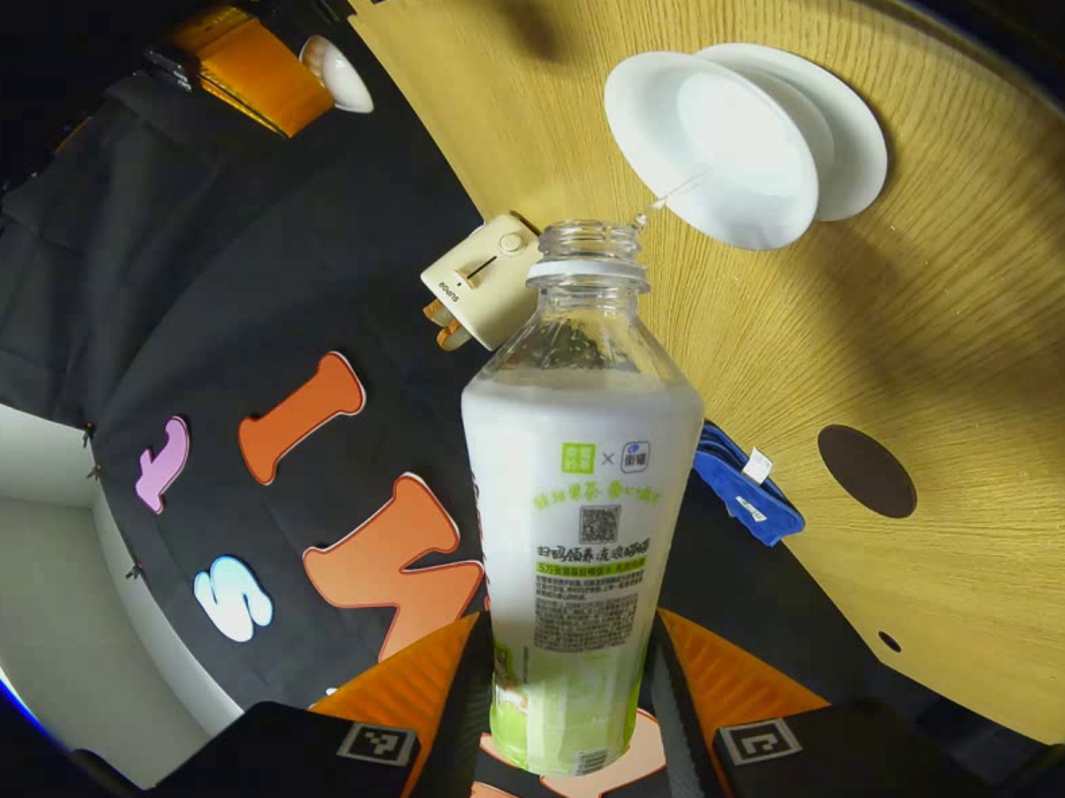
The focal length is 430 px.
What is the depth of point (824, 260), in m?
0.19
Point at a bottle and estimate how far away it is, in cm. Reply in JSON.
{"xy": [583, 410], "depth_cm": 7.8}
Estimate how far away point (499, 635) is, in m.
0.11
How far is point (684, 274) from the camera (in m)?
0.34
